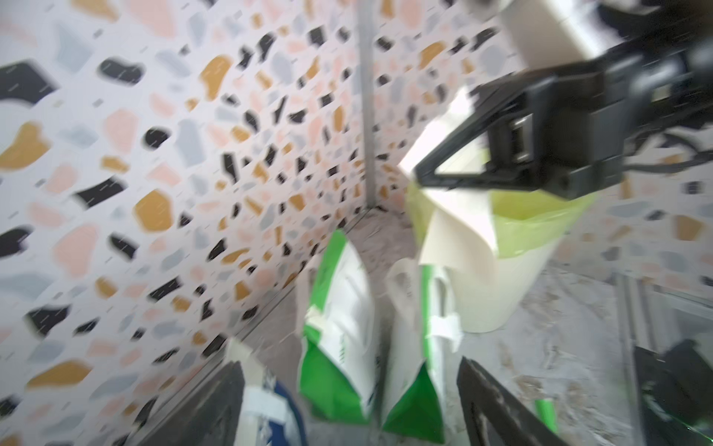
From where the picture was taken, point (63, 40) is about 28 centimeters away.
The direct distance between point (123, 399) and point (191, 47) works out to 57 centimeters.
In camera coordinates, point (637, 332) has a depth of 52 centimeters.
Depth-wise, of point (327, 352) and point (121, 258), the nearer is point (327, 352).
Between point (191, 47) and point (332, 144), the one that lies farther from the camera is point (332, 144).
